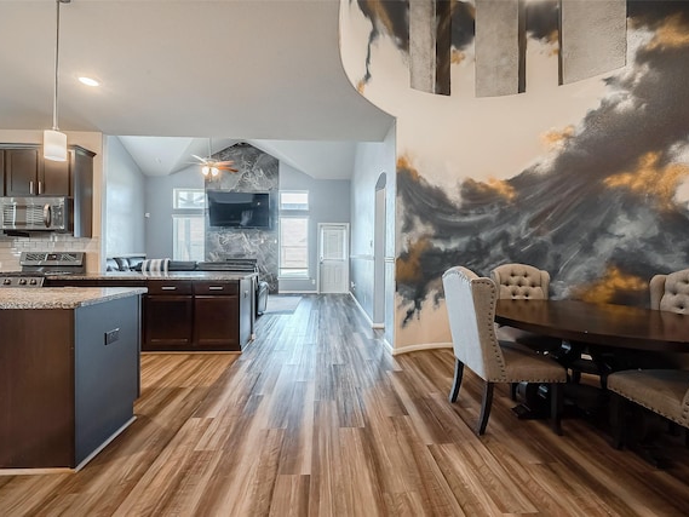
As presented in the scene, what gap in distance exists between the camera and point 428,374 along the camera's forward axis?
3300mm

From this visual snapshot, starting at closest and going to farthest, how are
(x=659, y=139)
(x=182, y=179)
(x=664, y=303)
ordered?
(x=664, y=303)
(x=659, y=139)
(x=182, y=179)

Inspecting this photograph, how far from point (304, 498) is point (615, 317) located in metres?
2.32

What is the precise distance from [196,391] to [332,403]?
1165 mm

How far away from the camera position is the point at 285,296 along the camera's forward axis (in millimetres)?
9027

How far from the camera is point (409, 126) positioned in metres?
4.03

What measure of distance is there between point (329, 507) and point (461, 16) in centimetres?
518

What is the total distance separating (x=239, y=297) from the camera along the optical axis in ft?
12.7

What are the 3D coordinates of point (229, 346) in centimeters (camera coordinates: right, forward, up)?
(-135, 384, -104)

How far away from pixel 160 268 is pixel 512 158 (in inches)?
224

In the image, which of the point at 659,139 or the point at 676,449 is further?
the point at 659,139

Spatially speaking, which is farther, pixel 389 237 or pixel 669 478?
pixel 389 237

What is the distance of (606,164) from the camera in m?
3.97

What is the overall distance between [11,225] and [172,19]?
11.3ft

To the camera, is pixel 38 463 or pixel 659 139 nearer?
pixel 38 463

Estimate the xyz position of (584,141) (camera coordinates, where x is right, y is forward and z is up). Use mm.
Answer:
(2843, 4025, 1396)

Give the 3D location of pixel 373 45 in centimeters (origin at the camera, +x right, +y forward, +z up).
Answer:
(32, 369, 236)

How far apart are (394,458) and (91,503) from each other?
1497mm

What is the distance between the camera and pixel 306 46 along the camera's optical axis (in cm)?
261

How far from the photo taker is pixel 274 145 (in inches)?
336

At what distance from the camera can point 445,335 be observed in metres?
4.26

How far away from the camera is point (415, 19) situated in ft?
13.4

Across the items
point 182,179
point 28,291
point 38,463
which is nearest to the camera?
point 38,463
